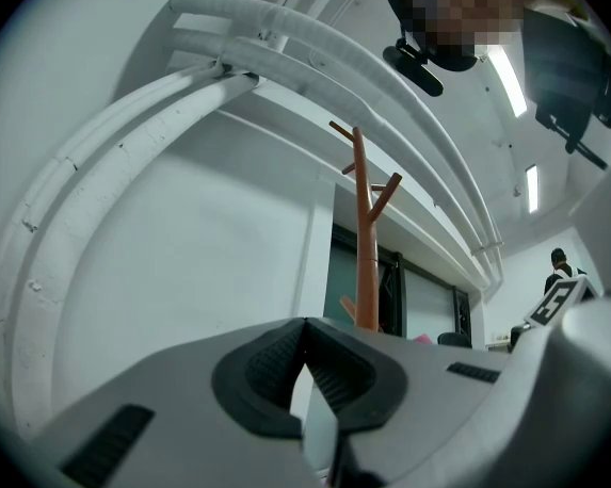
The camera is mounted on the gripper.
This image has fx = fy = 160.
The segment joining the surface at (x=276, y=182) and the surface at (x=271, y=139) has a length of 28.0 centimetres.
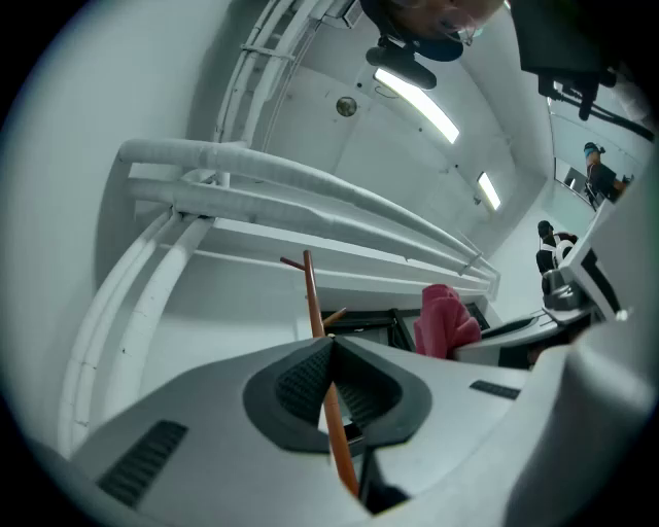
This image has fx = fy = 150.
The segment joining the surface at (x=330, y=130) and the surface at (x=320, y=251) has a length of 138.5 centimetres.
